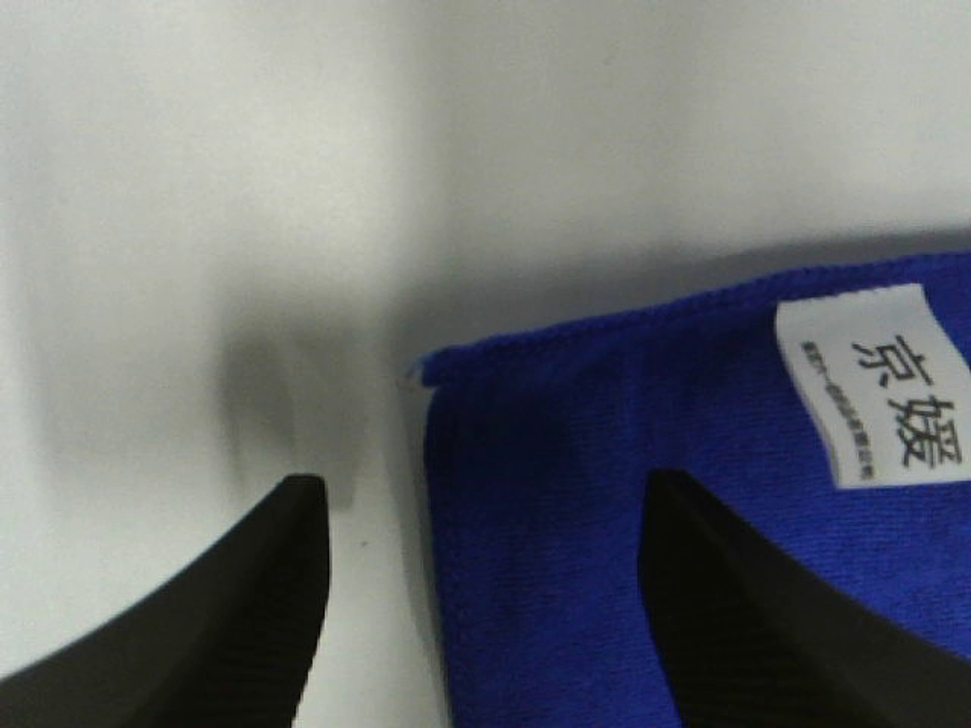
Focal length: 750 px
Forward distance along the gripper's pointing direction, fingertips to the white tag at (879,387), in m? Something like 0.018 m.
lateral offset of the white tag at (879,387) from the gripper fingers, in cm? That's 7.0 cm to the right.
